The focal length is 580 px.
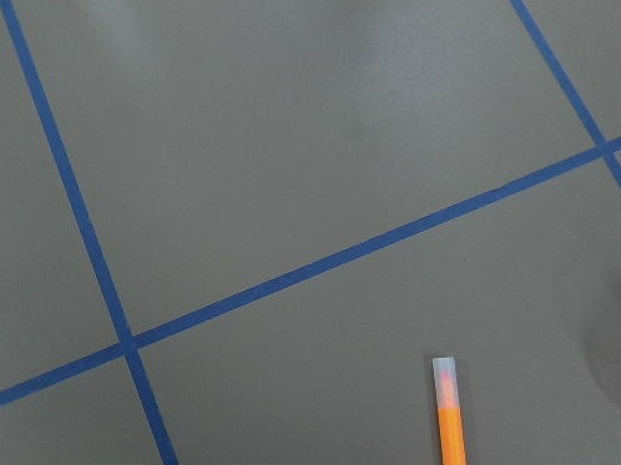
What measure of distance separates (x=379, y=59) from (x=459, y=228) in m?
0.15

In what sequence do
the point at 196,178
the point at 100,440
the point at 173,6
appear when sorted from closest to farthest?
the point at 100,440 < the point at 196,178 < the point at 173,6

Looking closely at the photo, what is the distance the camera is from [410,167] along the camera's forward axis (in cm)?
46.1

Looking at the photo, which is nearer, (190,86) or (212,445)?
(212,445)

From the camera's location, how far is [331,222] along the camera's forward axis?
1.466 ft

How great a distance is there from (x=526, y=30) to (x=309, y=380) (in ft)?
1.12

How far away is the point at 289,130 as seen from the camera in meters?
0.46

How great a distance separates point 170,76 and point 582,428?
0.41 metres

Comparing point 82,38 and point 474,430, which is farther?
point 82,38

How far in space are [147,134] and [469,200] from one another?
258 mm

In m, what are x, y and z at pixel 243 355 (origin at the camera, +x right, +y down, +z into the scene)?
(-0.049, 0.090, 0.418)

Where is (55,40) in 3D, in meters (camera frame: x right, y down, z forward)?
(-0.208, -0.157, 0.474)

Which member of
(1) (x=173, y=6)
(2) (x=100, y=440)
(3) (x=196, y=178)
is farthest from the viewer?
(1) (x=173, y=6)

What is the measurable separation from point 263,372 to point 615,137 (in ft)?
1.11

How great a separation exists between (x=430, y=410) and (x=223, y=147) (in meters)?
0.25

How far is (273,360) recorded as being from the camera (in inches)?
16.47

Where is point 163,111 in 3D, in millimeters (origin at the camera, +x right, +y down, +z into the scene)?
(-117, -96, 463)

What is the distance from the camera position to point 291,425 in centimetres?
40.7

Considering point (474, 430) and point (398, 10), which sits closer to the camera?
point (474, 430)

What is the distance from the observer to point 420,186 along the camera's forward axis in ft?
1.50

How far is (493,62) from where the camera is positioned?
488mm

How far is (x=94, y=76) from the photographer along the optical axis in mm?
467

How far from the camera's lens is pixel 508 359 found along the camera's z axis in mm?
427
